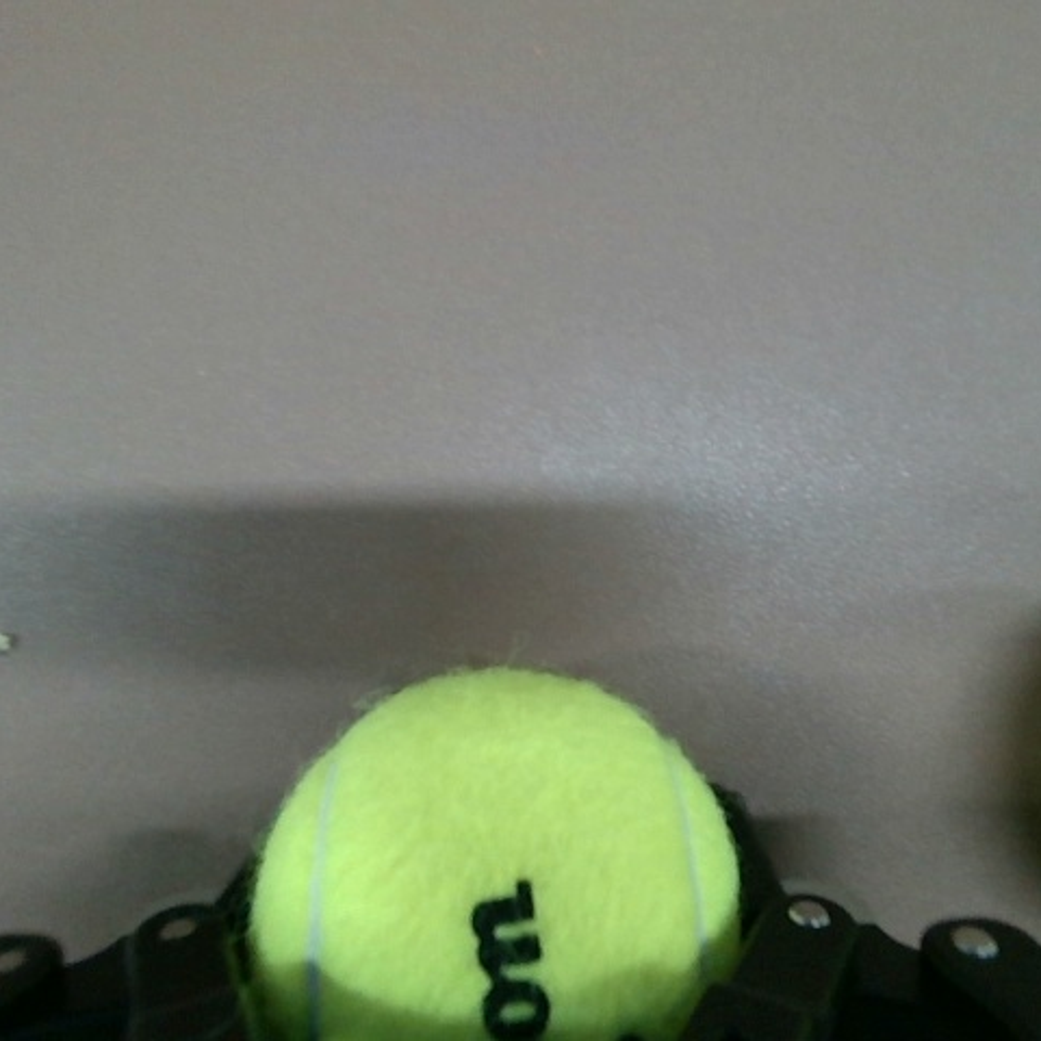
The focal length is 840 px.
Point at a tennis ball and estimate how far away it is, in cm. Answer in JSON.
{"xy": [504, 862], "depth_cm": 9.9}
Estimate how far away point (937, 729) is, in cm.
15.3
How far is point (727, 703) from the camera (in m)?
0.15
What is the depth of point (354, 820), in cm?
10.3
